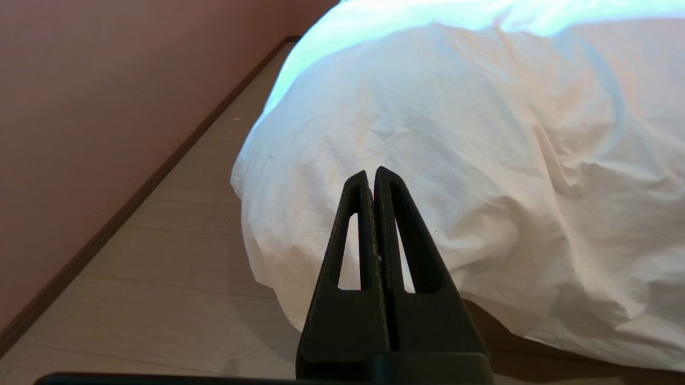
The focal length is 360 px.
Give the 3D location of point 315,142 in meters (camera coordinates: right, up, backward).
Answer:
(-0.031, 0.059, -0.422)

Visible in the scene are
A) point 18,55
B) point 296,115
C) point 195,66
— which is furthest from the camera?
point 195,66

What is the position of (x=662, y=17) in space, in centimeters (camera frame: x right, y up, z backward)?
(43.2, 23.6, -48.3)

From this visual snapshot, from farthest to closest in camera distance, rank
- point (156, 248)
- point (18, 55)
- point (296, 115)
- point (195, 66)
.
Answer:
1. point (195, 66)
2. point (156, 248)
3. point (18, 55)
4. point (296, 115)

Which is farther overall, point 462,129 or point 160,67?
point 160,67

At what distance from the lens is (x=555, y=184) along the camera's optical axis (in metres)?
0.40

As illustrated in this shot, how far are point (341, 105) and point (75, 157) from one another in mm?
815

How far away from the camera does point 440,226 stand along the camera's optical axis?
0.36 meters

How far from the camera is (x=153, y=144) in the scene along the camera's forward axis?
3.856 feet

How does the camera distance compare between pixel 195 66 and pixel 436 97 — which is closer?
pixel 436 97

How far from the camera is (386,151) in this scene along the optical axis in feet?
1.33

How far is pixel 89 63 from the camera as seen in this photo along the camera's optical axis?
91.5cm

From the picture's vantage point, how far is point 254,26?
6.034ft

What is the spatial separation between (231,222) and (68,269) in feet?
1.36

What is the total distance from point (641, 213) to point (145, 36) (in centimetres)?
127.7

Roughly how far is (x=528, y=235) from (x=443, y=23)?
33.7cm

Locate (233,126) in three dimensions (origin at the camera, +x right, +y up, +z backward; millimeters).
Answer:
(-446, 273, -1474)

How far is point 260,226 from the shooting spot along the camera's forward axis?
428mm

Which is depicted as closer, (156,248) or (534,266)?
(534,266)

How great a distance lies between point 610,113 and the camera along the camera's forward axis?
39.6 cm

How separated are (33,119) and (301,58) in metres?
0.67

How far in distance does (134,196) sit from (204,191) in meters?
0.21

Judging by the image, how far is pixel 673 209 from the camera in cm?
37.2
